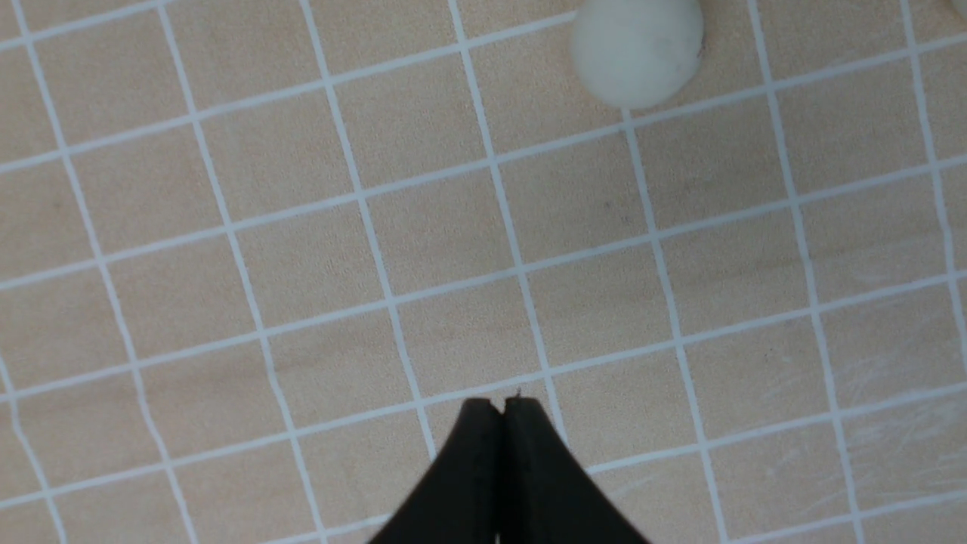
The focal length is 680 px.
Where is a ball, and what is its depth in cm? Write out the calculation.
Location: (636, 36)
Endpoints: (570, 54), (701, 54)
Span in the image = 701 - 570 = 131 px
Real span ≈ 3.7 cm
Depth = focal length * real span / span in the image = 680 * 3.7 / 131 = 19.2 cm
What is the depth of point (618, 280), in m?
0.237
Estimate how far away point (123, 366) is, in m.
0.245
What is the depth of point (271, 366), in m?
0.244
